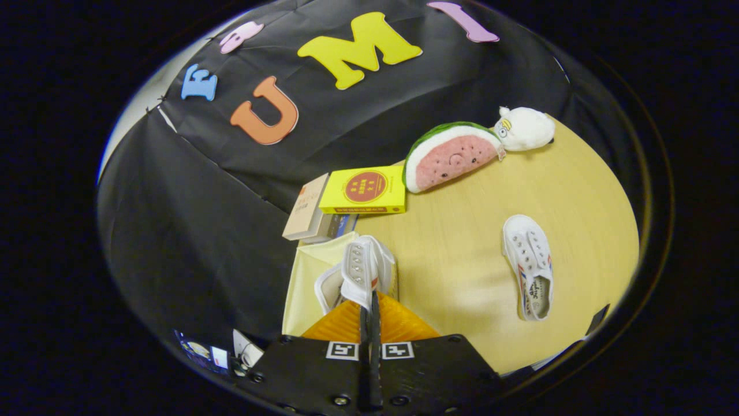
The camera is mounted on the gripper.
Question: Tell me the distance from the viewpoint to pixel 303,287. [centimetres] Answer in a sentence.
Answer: The range from the camera to pixel 303,287 is 37.2 centimeters.

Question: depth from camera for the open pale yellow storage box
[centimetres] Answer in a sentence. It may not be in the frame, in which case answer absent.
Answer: The open pale yellow storage box lies at roughly 37.7 centimeters from the camera.

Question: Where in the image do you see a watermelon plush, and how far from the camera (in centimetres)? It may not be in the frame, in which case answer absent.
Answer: 453,156, 41.9 centimeters

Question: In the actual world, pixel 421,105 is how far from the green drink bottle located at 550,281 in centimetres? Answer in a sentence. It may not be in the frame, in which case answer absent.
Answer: absent

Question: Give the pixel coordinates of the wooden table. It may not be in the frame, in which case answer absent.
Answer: 462,242

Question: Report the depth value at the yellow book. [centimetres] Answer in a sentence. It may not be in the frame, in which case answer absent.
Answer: The yellow book appears at a camera distance of 55.0 centimeters.

